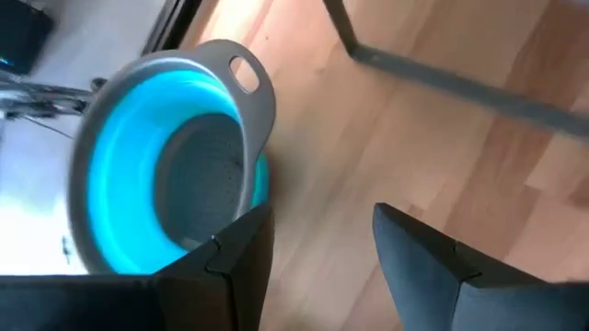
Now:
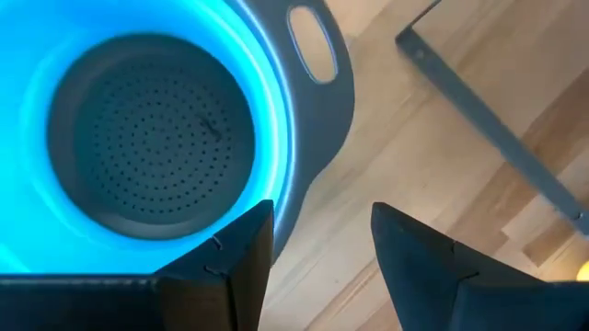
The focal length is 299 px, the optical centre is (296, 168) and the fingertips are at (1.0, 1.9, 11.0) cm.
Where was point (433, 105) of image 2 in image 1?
[402, 92]
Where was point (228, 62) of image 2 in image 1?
[232, 111]
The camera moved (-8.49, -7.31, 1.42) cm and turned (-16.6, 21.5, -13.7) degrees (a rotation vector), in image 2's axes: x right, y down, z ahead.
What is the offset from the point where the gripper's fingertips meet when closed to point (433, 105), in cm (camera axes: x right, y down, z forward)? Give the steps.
Match in image 1: (402, 92)
Lens distortion: small
Corrected for the turn = (402, 92) rotated by (16.6, -21.5, 13.7) degrees = (317, 15)
Parallax in x = 317 - 433 = -116 px
Pixels from centre = 317 - 296 = 21 px
Depth = (focal length × move right - pixels from centre × move ahead) / parallax = (299 × (-8.49) - 21 × 1.42) / (-116) = (-2538.51 - 29.82) / (-116) = -2568.33 / (-116) = 22.1 cm
Right of the camera = (x - centre x) × depth / focal length = (433 - 296) × 22.1 / 299 = 10.1 cm
Down from the camera = (y - centre y) × depth / focal length = (105 - 168) × 22.1 / 299 = -4.7 cm
Offset = (right, down, depth) - fingertips = (10.1, -4.7, 22.1) - (1.0, 1.9, 11.0) = (9.1, -6.6, 11.1) cm
Between the fingers? no
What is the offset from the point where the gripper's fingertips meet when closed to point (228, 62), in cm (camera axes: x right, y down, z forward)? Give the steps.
Match in image 1: (232, 111)
Lens distortion: small
Corrected for the turn = (232, 111) rotated by (16.6, -21.5, 13.7) degrees = (114, -42)
Parallax in x = 114 - 228 = -114 px
Pixels from centre = 114 - 296 = -182 px
Depth = (focal length × move right - pixels from centre × move ahead) / parallax = (299 × (-8.49) - (-182) × 1.42) / (-114) = (-2538.51 - (-258.44)) / (-114) = -2280.07 / (-114) = 20.0 cm
Right of the camera = (x - centre x) × depth / focal length = (228 - 296) × 20.0 / 299 = -4.5 cm
Down from the camera = (y - centre y) × depth / focal length = (62 - 168) × 20.0 / 299 = -7.1 cm
Offset = (right, down, depth) - fingertips = (-4.5, -7.1, 20.0) - (1.0, 1.9, 11.0) = (-5.5, -9.0, 9.0) cm
Between the fingers? no
